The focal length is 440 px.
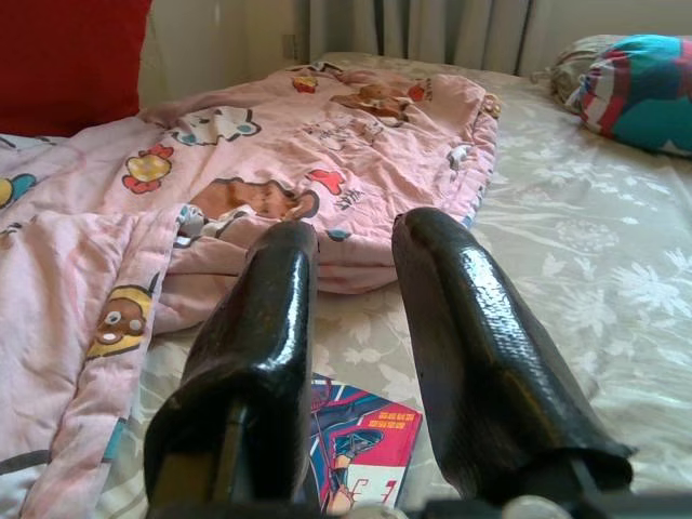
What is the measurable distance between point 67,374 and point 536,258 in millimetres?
564

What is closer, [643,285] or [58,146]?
[643,285]

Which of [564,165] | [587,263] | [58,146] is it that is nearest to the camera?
[587,263]

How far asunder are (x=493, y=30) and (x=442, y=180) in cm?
88.4

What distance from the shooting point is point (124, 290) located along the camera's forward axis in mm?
429

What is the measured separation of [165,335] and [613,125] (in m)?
0.983

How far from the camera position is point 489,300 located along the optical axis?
0.067 meters

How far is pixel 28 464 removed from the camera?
1.049 ft

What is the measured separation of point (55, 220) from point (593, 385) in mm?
598

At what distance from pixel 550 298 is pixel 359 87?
789 millimetres

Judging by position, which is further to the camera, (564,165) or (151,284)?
(564,165)

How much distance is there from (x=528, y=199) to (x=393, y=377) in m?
0.461

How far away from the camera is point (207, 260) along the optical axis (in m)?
0.471

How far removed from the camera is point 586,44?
1.114 meters

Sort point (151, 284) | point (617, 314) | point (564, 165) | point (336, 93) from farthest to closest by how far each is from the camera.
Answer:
point (336, 93) → point (564, 165) → point (617, 314) → point (151, 284)

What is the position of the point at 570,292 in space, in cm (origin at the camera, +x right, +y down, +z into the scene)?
(28.6, 4.5, 55.2)

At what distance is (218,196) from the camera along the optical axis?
658 millimetres

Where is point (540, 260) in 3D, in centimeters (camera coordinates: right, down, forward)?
(27.1, 0.4, 60.4)

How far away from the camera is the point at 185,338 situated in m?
0.453

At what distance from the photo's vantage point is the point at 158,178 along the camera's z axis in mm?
699

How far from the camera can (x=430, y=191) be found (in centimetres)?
69.3

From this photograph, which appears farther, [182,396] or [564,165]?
[564,165]

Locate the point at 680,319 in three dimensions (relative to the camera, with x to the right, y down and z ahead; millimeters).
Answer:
(402, 74, 519)
